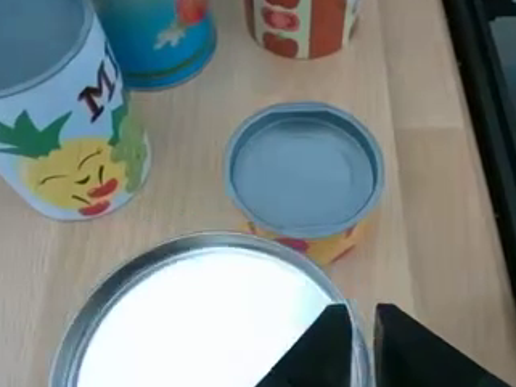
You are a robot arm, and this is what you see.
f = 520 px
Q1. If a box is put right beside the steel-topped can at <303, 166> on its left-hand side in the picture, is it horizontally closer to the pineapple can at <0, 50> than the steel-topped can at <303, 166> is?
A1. Yes.

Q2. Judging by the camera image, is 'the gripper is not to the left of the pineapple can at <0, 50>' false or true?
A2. True.

